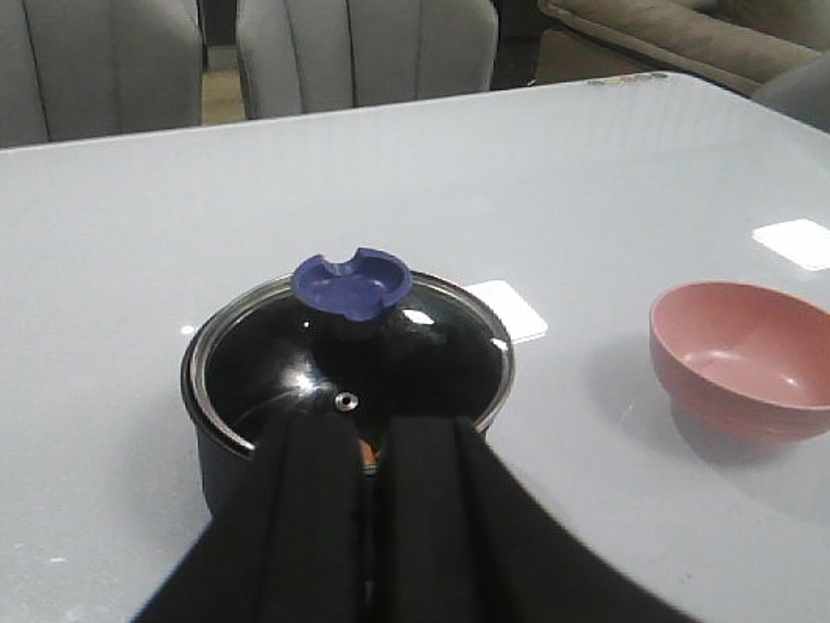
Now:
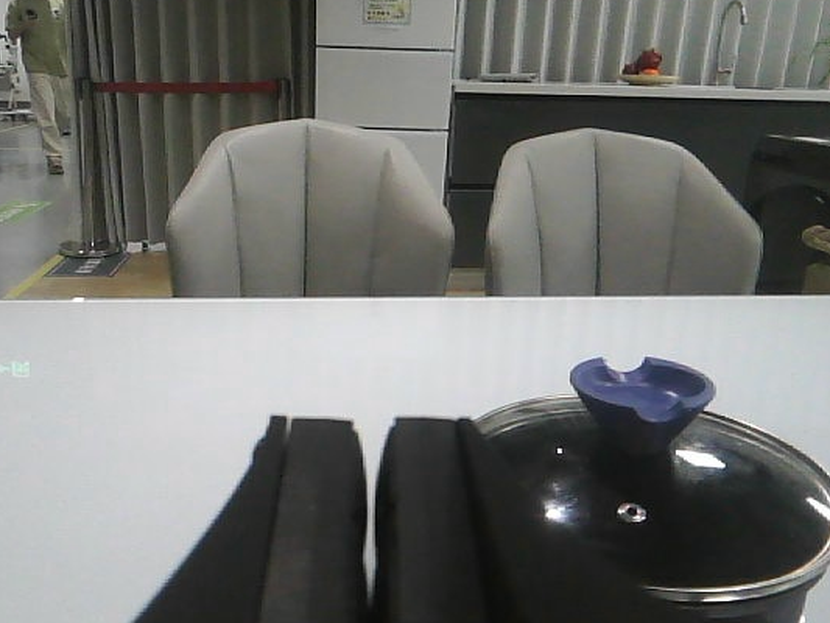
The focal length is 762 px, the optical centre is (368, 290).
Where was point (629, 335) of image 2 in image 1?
[373, 147]
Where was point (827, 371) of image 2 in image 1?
[538, 171]
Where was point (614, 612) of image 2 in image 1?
on the gripper
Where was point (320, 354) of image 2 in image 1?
[66, 215]
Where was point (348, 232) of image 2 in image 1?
[82, 42]
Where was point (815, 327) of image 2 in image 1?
[533, 123]
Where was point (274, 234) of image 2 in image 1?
out of view
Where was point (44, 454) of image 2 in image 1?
out of view
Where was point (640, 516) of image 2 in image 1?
[353, 403]
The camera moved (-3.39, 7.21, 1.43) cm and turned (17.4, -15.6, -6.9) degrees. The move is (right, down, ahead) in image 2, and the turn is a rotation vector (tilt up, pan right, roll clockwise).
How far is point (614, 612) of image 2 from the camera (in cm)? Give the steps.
In image 1: it moves with the camera, so can't triangulate
Depth ≈ 6.9 cm
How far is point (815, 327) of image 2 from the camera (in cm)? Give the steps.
In image 1: (533, 123)
Lens distortion: small
Corrected for the turn = (533, 123) rotated by (-17.4, 15.6, 6.9) degrees = (773, 389)
Disparity in y = 389 − 327 = 62 px
Pixels from centre = 389 − 290 = 99 px
Depth = (focal length × move down − pixels from centre × move ahead) / disparity = (762 × 7.21 − 99 × 1.43) / 62 = (5494.02 − 141.57) / 62 = 5352.45 / 62 = 86.3 cm
